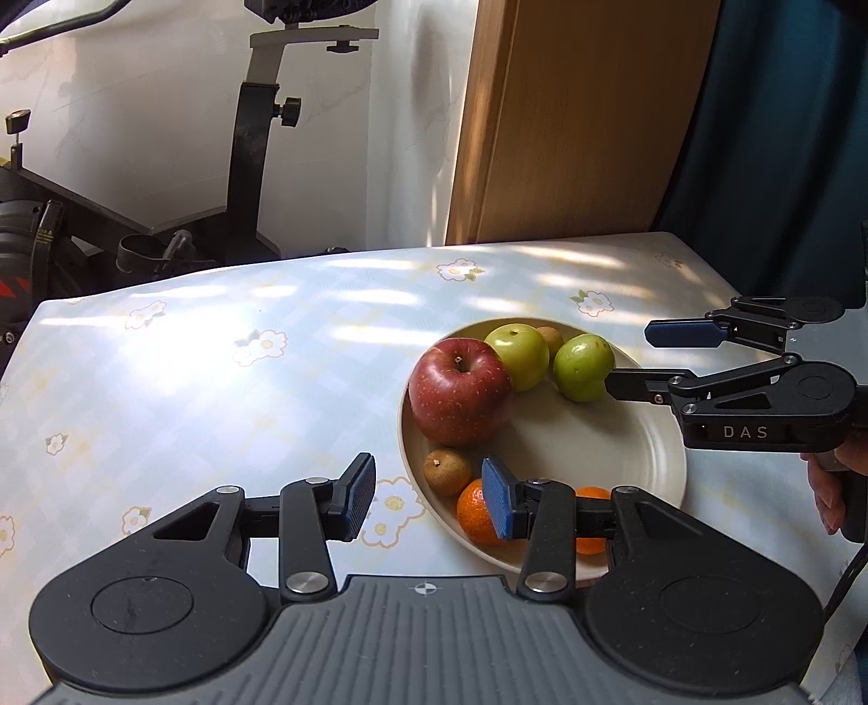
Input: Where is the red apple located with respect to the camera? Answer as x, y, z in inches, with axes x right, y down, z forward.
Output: (0.7, 0.6, 8.3)
